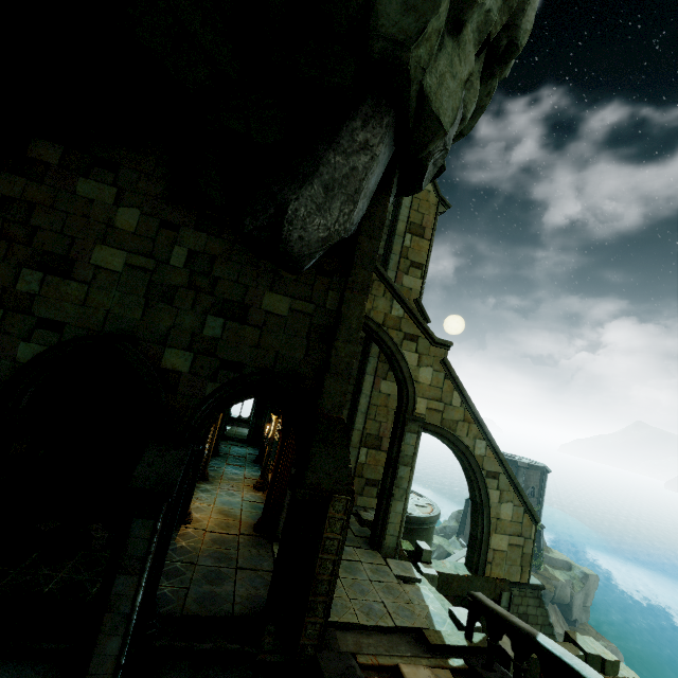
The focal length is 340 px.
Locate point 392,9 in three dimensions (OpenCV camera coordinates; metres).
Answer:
(0.94, -5.81, 5.96)

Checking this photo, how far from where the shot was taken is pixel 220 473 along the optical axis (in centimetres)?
1569

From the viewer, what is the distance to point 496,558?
484 inches

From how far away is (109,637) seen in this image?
5.67 meters

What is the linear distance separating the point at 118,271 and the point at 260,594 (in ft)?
25.3

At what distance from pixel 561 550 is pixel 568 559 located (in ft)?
162

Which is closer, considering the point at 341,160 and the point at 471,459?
the point at 341,160

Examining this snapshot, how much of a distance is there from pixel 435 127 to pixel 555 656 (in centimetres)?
1005

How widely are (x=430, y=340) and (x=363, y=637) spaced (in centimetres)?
852

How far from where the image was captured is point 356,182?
22.4 ft

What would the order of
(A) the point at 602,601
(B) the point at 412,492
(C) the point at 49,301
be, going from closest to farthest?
1. (C) the point at 49,301
2. (B) the point at 412,492
3. (A) the point at 602,601

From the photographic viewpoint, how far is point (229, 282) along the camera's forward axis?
22.8 feet

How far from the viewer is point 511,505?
12.6 m

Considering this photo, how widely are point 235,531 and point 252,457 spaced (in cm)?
928

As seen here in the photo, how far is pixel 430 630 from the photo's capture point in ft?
25.6

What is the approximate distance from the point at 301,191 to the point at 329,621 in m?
9.06

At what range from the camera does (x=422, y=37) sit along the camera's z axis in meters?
6.01

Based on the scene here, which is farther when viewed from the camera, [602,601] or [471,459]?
[602,601]

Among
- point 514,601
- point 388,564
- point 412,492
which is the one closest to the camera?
point 388,564

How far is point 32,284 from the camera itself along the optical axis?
612cm

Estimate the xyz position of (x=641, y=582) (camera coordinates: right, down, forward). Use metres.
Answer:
(57.16, 45.94, 64.06)

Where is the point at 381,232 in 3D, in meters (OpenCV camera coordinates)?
(0.98, -2.44, 7.76)

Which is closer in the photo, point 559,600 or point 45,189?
point 45,189
